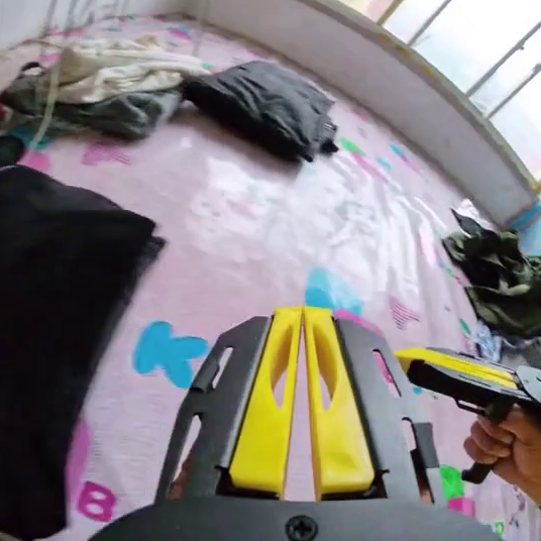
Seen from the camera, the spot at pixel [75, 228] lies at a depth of 25.7 cm.
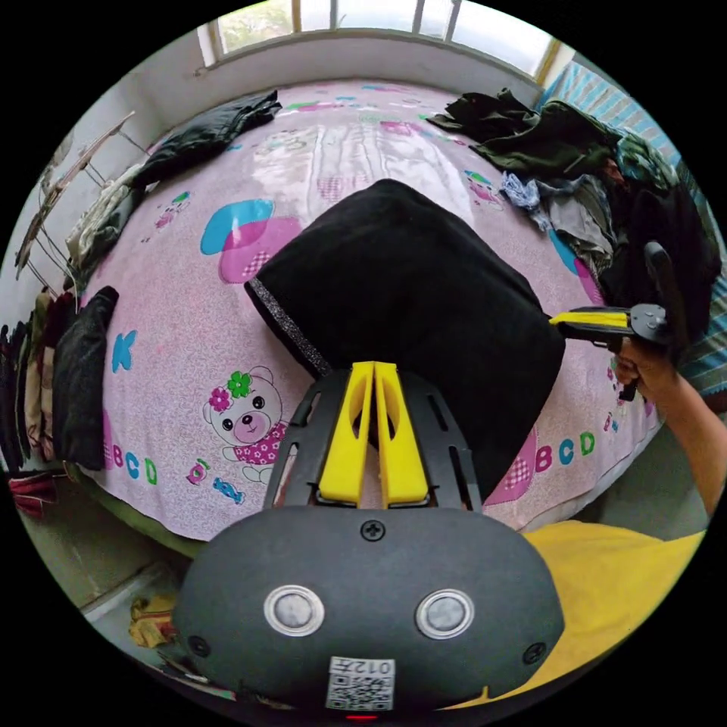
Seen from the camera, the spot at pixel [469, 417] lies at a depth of 17.3 cm.
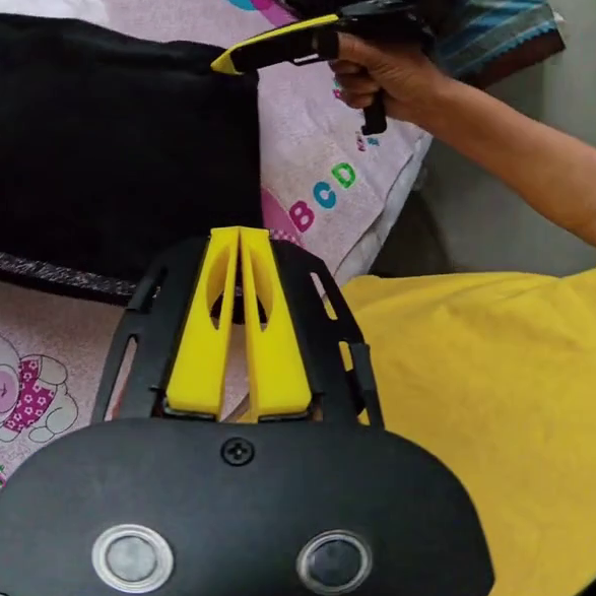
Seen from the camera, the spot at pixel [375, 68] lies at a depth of 17.5 cm.
